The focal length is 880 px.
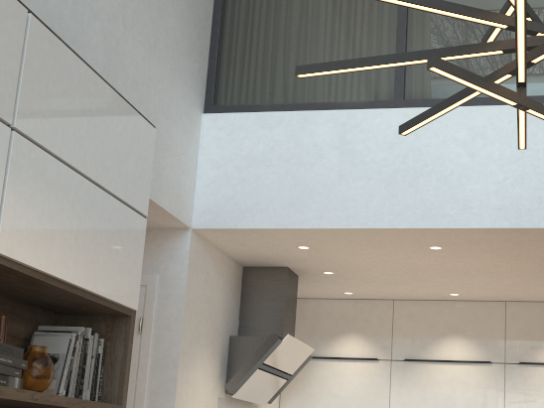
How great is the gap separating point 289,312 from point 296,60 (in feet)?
5.56

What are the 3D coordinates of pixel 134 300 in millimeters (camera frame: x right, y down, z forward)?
(-545, 386, 3561)

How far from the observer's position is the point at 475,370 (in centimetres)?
642

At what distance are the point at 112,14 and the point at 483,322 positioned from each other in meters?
3.71

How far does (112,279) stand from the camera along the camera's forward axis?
3387mm

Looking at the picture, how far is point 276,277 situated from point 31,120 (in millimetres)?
3187

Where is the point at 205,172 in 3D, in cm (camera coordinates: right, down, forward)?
(-38, -18, 517)

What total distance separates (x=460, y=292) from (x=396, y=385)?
0.88m

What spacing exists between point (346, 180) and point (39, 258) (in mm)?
2343

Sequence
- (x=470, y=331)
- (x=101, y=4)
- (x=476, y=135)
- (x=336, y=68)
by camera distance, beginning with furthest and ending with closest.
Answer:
(x=470, y=331)
(x=476, y=135)
(x=101, y=4)
(x=336, y=68)

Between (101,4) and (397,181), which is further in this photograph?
(397,181)

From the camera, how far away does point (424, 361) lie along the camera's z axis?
6547 mm

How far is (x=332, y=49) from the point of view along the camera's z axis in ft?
17.2

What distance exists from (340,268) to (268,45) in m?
1.52

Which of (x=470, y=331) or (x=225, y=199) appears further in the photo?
(x=470, y=331)

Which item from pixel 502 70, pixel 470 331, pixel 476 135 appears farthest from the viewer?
pixel 470 331

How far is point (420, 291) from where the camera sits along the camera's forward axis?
637 cm

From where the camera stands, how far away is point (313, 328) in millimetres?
6865

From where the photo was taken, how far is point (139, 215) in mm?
3625

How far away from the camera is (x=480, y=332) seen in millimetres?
6493

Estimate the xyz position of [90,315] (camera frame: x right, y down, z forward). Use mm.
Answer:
(-729, 452, 3623)

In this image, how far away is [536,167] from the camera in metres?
4.64

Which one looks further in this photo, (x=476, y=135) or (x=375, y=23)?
(x=375, y=23)
